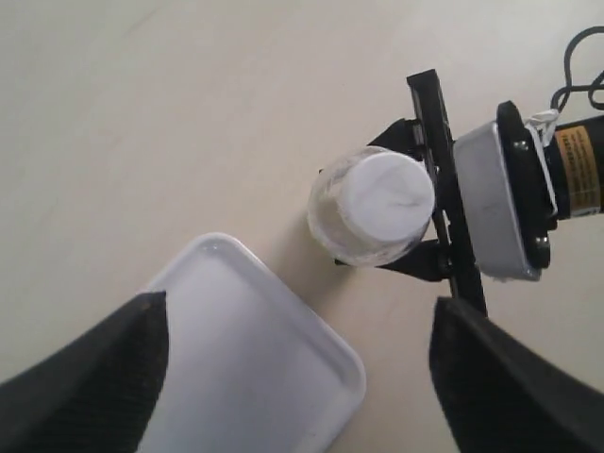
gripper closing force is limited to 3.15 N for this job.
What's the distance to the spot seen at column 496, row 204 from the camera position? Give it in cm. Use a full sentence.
The spot seen at column 496, row 204 has a depth from the camera of 22.7 centimeters.
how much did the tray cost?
can't tell from the photo
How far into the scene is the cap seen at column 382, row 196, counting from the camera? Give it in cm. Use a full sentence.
The photo places the cap seen at column 382, row 196 at a depth of 20.7 centimeters.
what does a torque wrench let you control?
how tightly a bolt is turned
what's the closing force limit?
3.15 N
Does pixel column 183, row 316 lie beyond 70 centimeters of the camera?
No.
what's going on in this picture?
a black and grey robot gripper is holding a clear container with a white lid over a pale surface, next to a white tray, with two blurry dark shapes at the bottom edge.
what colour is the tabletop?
pale beige
